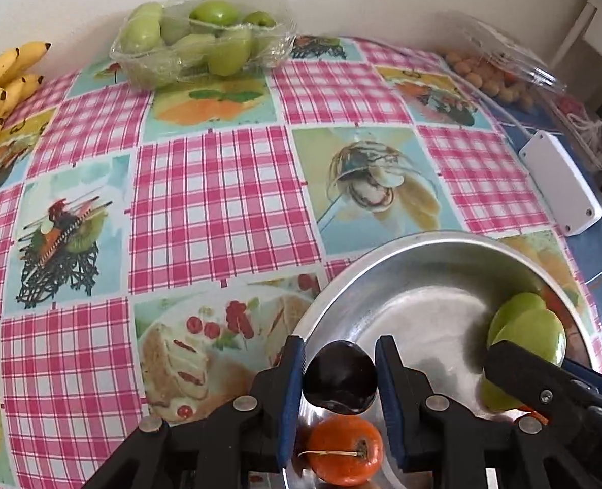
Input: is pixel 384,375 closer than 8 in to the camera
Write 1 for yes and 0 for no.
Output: 1
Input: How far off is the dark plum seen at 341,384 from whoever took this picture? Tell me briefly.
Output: Estimated at 4.1 in.
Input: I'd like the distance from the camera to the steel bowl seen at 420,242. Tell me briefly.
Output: 6.7 in.
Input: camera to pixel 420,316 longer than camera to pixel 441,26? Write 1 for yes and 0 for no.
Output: 0
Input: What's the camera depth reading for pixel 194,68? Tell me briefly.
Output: It's 10.0 in away.
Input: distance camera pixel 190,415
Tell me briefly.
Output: It's 5.6 in away.
